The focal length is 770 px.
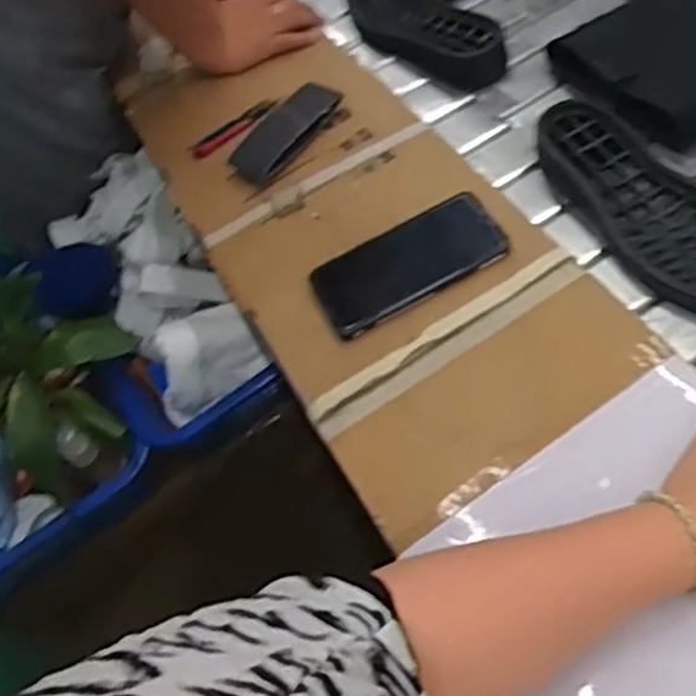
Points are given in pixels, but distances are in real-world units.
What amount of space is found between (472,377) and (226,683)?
1.237ft

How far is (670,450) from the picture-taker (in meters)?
0.51

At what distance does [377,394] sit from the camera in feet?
1.99

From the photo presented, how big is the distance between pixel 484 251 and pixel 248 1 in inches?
17.75

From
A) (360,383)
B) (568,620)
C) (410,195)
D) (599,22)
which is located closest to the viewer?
(568,620)

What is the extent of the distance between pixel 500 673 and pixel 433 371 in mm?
234

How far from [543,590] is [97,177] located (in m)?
0.75

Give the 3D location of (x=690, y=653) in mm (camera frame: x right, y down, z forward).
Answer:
(203, 179, 464)

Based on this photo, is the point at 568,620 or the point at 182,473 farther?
the point at 182,473

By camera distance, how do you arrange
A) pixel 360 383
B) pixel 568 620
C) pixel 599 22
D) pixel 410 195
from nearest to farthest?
pixel 568 620
pixel 360 383
pixel 410 195
pixel 599 22

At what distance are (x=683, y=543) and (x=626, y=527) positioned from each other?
3.1 cm

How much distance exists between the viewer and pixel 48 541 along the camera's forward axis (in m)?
0.81

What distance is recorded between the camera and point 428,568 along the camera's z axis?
432mm

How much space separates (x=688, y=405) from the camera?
1.726 ft

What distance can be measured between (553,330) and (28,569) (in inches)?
22.58

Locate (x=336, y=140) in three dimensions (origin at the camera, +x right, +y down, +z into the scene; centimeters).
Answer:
(-1.0, -20.9, 75.6)

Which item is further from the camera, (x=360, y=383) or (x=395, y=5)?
(x=395, y=5)

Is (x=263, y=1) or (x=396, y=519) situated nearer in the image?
(x=396, y=519)

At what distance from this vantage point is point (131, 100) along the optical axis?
34.59 inches

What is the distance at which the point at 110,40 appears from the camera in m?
0.88

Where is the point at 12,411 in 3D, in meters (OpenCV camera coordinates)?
(-0.314, 0.056, 0.772)

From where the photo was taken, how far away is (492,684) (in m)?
0.43

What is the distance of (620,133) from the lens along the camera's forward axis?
2.284 feet
